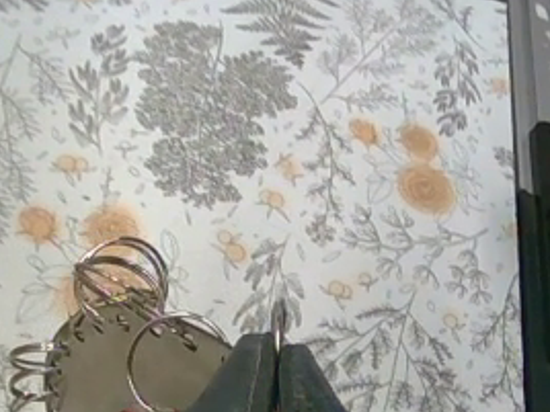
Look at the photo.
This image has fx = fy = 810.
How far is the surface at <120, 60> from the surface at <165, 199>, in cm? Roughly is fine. 11 centimeters
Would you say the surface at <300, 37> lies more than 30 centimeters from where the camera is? Yes
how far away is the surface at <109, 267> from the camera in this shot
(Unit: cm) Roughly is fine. About 42 centimeters from the camera.
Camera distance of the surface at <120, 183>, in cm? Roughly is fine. The depth is 46 centimeters.
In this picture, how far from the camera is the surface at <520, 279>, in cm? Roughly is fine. Estimated at 49 centimeters.
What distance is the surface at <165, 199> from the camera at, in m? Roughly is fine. It's roughly 0.46 meters from the lens.
